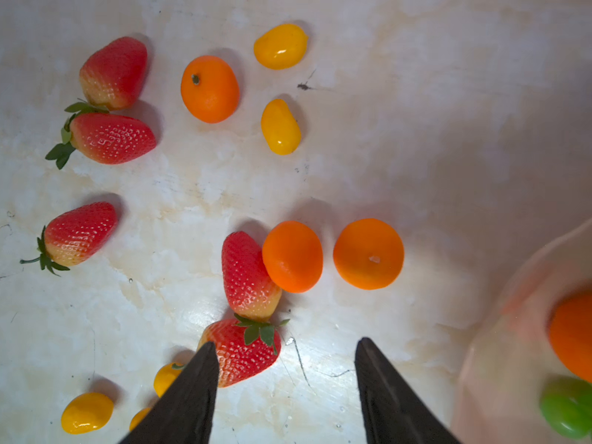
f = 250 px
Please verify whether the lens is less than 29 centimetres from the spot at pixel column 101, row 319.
yep
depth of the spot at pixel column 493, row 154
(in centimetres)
Roughly 17.2 centimetres from the viewpoint.
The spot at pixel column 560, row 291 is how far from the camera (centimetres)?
I'd say 16.7 centimetres.
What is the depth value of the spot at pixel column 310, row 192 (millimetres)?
Around 189 millimetres.
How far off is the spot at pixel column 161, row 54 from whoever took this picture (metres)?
0.206 metres.
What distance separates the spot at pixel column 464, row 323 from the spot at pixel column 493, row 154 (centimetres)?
Best guess: 10.9 centimetres.
